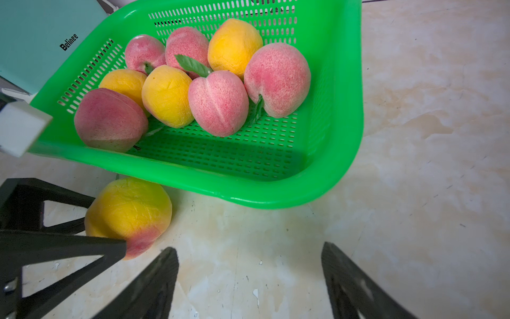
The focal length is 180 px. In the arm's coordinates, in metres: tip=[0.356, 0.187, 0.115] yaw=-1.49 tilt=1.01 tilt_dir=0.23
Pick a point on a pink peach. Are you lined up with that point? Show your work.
Pink peach: at (277, 73)
Where the gripper would land if it went straight down: (273, 262)
Error right in the picture ~ 0.023 m
Error up in the picture ~ 0.165 m
Picture right, in the arm's axes = (cos(yaw), sin(yaw)) = (cos(-1.49), sin(-1.49)) = (0.081, -0.997)
Picture up, in the arm's axes = (-sin(yaw), cos(yaw)) = (0.997, 0.081)
Move = error right * picture right + error up * picture up = 0.023 * (0.081, -0.997) + 0.165 * (0.997, 0.081) = (0.166, -0.010) m
Goal = tip + move = (0.356, 0.187) + (0.166, -0.010) = (0.522, 0.177) m
Length of the move = sqrt(0.166**2 + (-0.010)**2) = 0.166 m
Lined up (within 0.02 m)? 0.166 >= 0.02, so no
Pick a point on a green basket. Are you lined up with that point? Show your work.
Green basket: at (273, 166)
Where the gripper would land if it went straight down: (273, 262)
Error right in the picture ~ 0.007 m
Error up in the picture ~ 0.096 m
Picture right, in the arm's axes = (cos(yaw), sin(yaw)) = (cos(-1.49), sin(-1.49)) = (0.081, -0.997)
Picture up, in the arm's axes = (-sin(yaw), cos(yaw)) = (0.997, 0.081)
Move = error right * picture right + error up * picture up = 0.007 * (0.081, -0.997) + 0.096 * (0.997, 0.081) = (0.096, 0.001) m
Goal = tip + move = (0.356, 0.187) + (0.096, 0.001) = (0.452, 0.188) m
Length of the move = sqrt(0.096**2 + 0.001**2) = 0.096 m
Lined up (within 0.02 m)? 0.096 >= 0.02, so no
